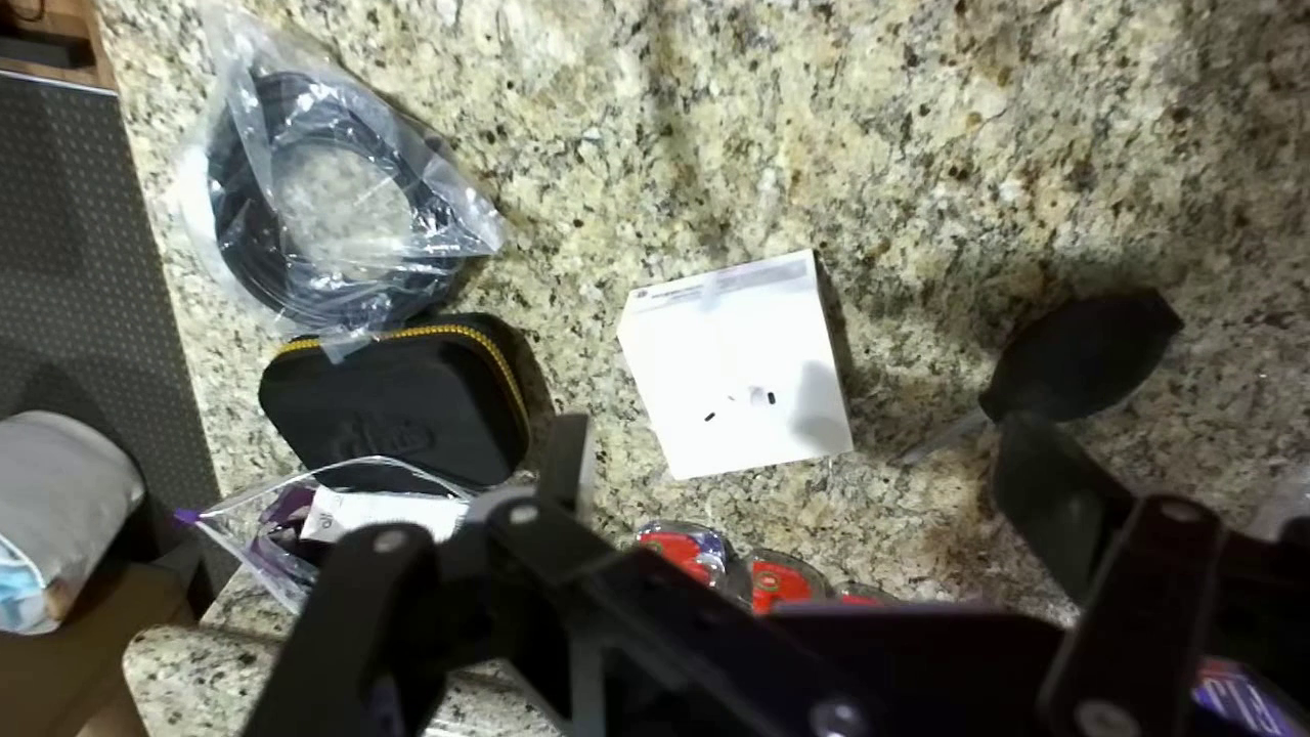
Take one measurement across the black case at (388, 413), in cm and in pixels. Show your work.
True size ≈ 13.9 cm
Endpoints: (280, 432), (521, 391)
Apparent size = sqrt((521 - 280)^2 + (432 - 391)^2) = 244 px
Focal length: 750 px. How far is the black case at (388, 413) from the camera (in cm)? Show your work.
Distance from the camera = focal length * true size / apparent size = 750 * 13.9 / 244 = 42.7 cm
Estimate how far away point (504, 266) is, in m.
0.409
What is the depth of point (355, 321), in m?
0.411
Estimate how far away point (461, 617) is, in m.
0.112
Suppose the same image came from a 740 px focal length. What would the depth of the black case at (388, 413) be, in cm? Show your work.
Distance from the camera = focal length * true size / apparent size = 740 * 13.9 / 244 = 42.2 cm
